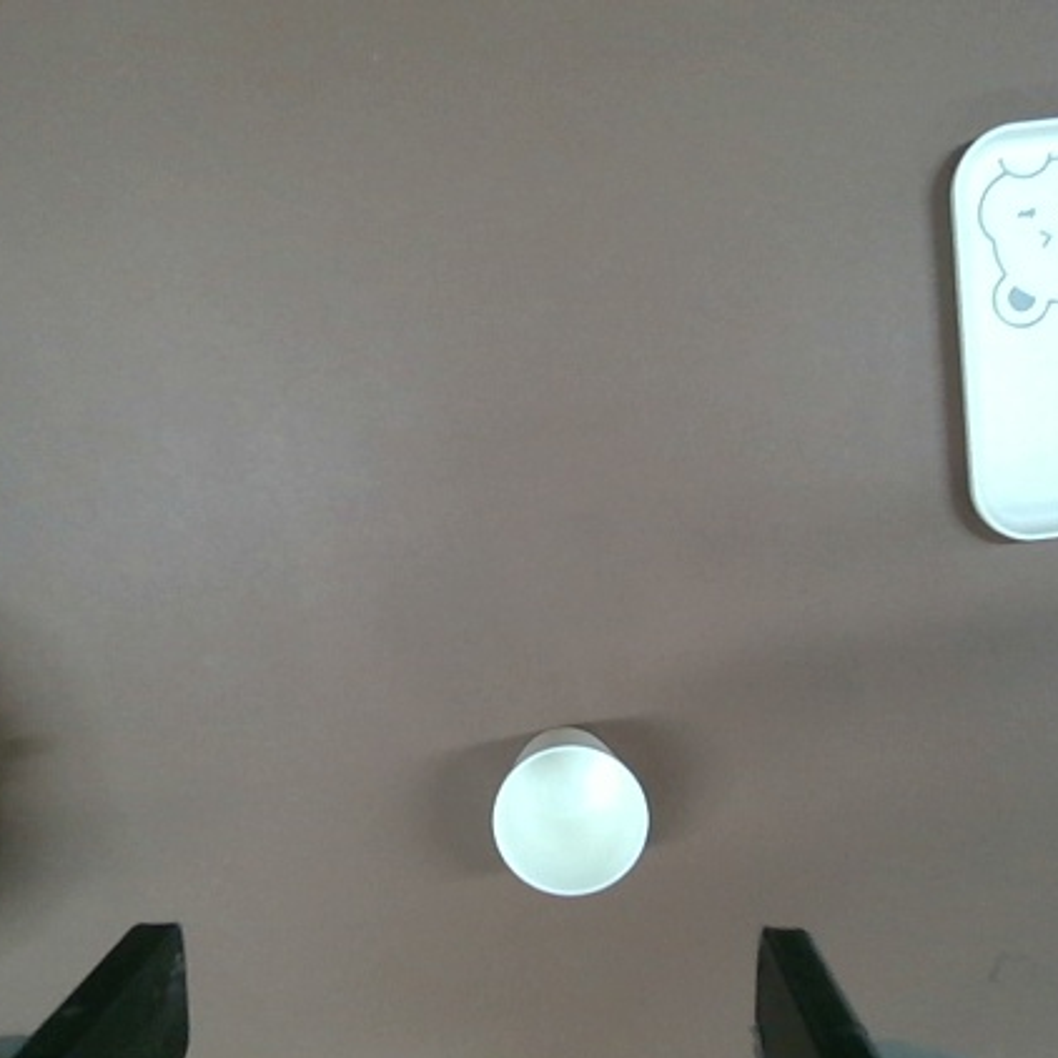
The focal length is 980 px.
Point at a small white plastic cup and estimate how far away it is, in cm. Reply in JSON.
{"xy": [570, 816], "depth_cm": 49.2}
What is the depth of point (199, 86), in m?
0.520
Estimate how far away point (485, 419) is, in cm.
54.0
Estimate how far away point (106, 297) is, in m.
0.533
